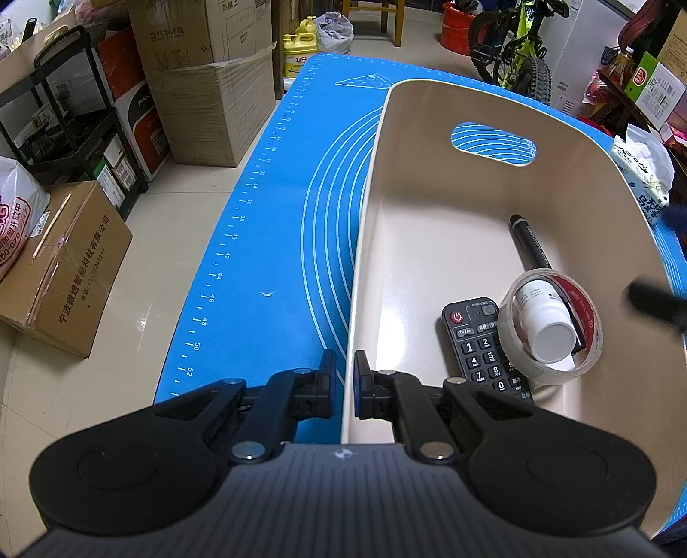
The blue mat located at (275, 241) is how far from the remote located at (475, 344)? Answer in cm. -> 17.6 centimeters
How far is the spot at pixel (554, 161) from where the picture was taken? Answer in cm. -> 22.9 centimeters
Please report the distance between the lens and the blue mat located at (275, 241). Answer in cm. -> 26.2 centimeters
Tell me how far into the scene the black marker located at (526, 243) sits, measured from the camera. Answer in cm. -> 26.6 centimeters
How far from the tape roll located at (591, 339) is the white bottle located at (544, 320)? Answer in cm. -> 5.2 centimeters
